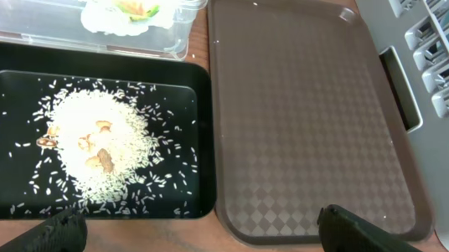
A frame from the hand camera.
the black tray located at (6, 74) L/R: left
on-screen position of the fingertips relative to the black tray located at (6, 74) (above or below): below
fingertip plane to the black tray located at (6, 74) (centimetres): 24
